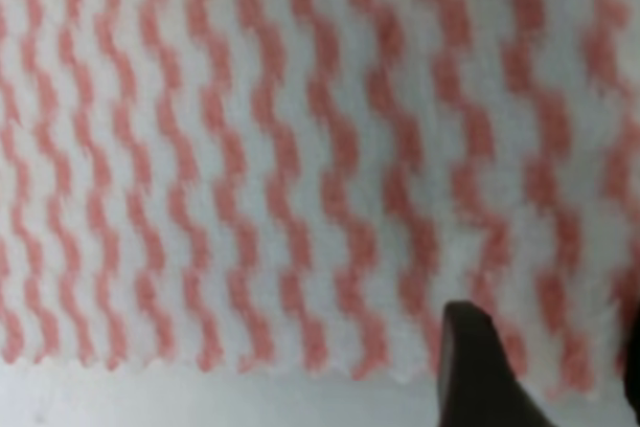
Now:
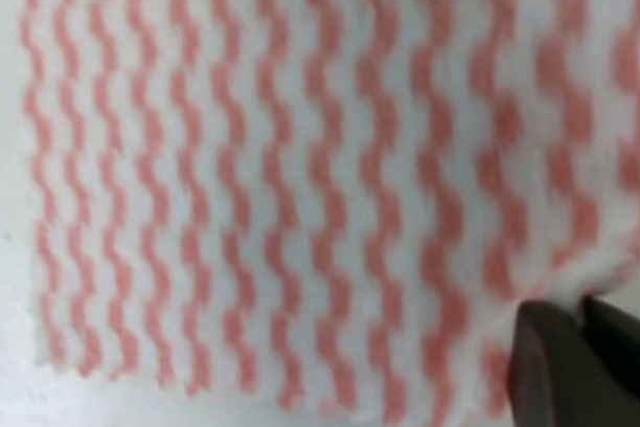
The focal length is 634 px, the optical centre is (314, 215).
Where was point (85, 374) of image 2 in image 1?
[10, 360]
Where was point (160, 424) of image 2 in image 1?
[89, 402]
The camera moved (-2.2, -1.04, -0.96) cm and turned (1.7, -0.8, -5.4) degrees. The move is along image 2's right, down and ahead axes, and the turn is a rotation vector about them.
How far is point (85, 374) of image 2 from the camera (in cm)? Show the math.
Same point in image 1: (10, 360)
Lens distortion: small
With the camera's turn undone = (10, 360) rotated by (-1.7, 0.8, 5.4) degrees = (6, 350)
Shift in x = 6 − 85 = -79 px
Pixels from centre = 6 − 314 = -308 px
Depth = (focal length × move right − pixels from centre × move ahead) / shift = (634 × (-2.2) − (-308) × (-0.96)) / (-79) = (-1394.8 − 295.68) / (-79) = -1690.48 / (-79) = 21.4 cm
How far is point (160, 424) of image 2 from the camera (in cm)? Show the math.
Same point in image 1: (89, 402)
Lens distortion: small
With the camera's turn undone = (89, 402) rotated by (-1.7, 0.8, 5.4) degrees = (79, 400)
Shift in x = 79 − 160 = -81 px
Pixels from centre = 79 − 314 = -235 px
Depth = (focal length × move right − pixels from centre × move ahead) / shift = (634 × (-2.2) − (-235) × (-0.96)) / (-81) = (-1394.8 − 225.6) / (-81) = -1620.4 / (-81) = 20.0 cm
